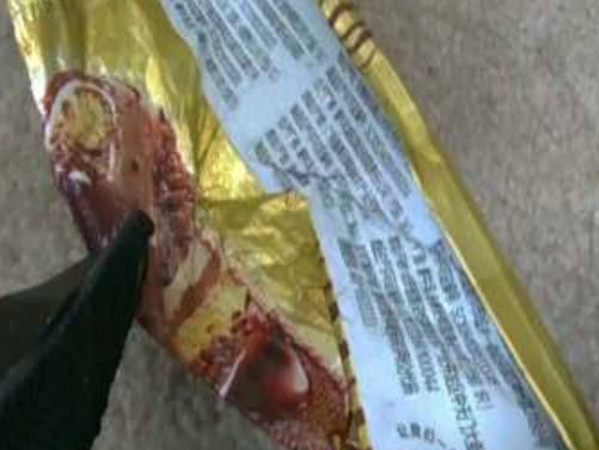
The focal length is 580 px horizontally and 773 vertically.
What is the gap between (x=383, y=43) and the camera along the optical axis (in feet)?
0.501

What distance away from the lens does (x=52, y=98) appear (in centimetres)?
12.8

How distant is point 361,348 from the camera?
109mm

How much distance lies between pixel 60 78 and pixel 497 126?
3.96 inches

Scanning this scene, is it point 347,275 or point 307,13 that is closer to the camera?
point 347,275

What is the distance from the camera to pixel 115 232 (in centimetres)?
12.5

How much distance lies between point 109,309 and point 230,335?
23 mm

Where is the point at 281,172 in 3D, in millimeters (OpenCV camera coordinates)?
(-4, -8, 126)

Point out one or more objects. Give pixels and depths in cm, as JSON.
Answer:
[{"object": "wrapper", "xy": [317, 220], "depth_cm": 12.2}]

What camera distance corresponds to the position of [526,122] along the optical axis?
0.465 ft

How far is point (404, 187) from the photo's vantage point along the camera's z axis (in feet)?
0.406

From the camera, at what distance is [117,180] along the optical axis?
128 millimetres

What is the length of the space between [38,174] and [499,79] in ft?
0.385

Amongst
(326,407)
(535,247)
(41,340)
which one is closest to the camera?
(41,340)

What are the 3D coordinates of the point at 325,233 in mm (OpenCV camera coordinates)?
(6, 1, 120)

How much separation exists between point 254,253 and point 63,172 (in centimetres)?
4.2

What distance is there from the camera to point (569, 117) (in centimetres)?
14.1

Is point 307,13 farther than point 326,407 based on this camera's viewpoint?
Yes
